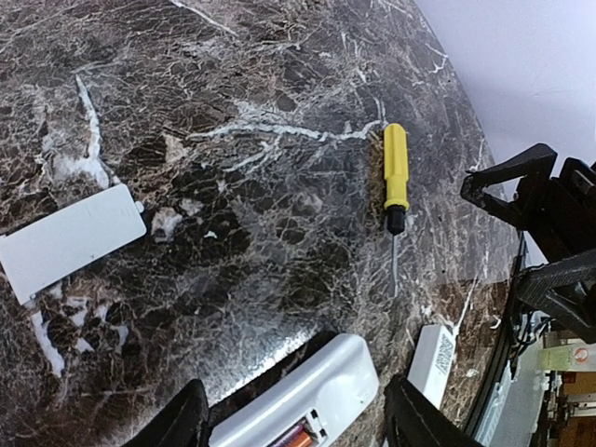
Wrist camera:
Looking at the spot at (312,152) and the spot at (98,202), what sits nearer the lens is the spot at (98,202).
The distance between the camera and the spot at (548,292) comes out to 116 millimeters.
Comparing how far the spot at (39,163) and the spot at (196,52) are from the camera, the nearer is the spot at (39,163).
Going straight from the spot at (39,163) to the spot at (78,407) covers 99 millimeters.
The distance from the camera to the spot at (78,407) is 92 millimeters.
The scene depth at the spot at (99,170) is 117 millimeters.
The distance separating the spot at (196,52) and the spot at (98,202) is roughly 104 millimeters.
